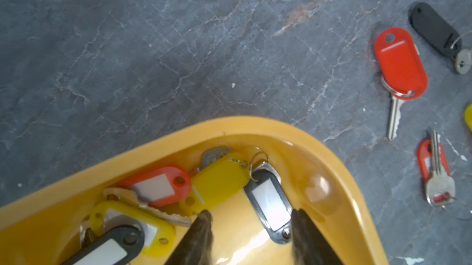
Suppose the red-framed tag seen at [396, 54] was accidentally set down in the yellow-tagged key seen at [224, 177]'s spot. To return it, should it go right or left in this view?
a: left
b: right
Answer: b
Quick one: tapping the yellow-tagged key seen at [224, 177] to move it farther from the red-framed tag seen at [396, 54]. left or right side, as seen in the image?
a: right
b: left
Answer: a
